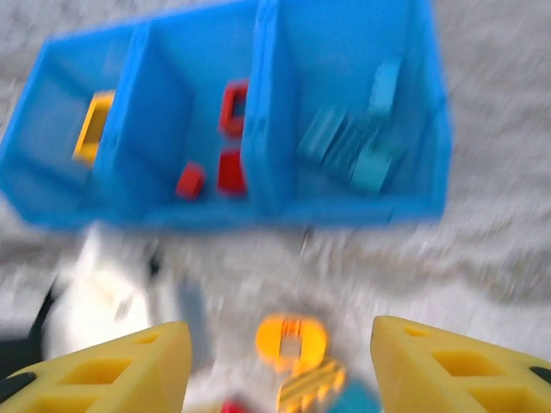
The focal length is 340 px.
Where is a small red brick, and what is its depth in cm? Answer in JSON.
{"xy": [192, 178], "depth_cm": 38.5}
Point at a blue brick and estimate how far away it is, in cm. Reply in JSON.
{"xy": [318, 139], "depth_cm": 37.4}
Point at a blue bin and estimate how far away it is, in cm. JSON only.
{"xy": [308, 55], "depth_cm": 40.9}
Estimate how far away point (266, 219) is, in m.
0.321
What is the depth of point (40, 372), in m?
0.064
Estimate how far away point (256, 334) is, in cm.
30.3
